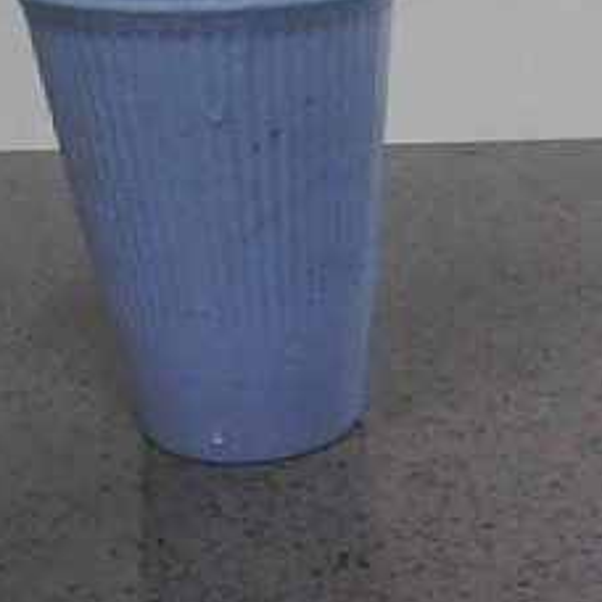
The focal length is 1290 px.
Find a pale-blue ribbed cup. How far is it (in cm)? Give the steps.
Position in the image: (223, 191)
Edge pixels: (75, 205), (381, 205)
Apparent span = 381 - 75 = 306 px
Physical span ≈ 6.6 cm
Distance from the camera = focal length * physical span / apparent span = 1290 * 6.6 / 306 = 27.8 cm
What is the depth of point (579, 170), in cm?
51.8
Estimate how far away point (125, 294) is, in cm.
28.4
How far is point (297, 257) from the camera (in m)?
0.27
